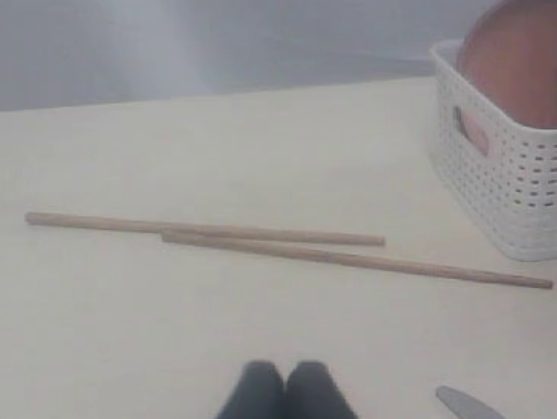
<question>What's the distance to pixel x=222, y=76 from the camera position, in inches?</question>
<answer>Pixel x=222, y=76 sits about 29.9 in away.</answer>
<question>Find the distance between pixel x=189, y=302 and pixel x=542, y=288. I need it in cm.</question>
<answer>Somewhere around 20.3 cm.</answer>
